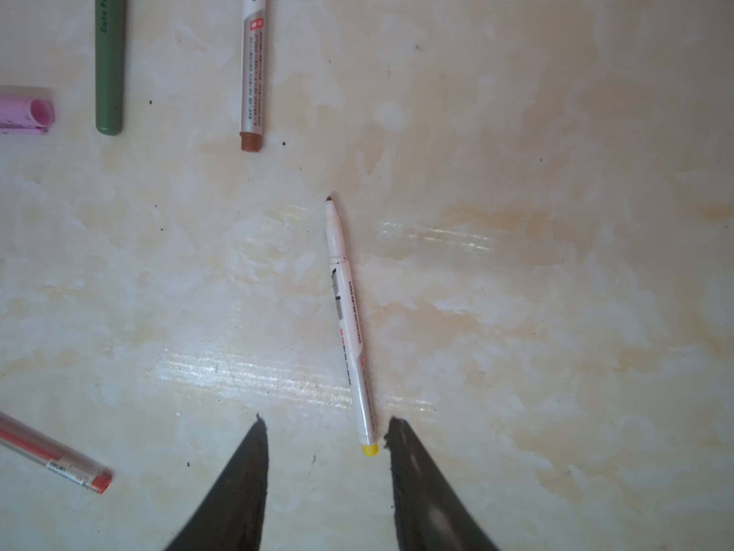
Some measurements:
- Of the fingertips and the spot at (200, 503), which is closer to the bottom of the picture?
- the spot at (200, 503)
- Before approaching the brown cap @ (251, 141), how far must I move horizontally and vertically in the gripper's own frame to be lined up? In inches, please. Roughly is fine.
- left by 1 inch / up by 3 inches
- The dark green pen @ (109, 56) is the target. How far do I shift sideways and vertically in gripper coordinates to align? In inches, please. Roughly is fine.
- left by 4 inches / up by 4 inches
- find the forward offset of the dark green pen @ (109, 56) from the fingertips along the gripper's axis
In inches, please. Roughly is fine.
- 5 inches
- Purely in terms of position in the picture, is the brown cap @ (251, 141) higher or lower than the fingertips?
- higher
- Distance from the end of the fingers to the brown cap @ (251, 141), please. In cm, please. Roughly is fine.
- 12 centimeters
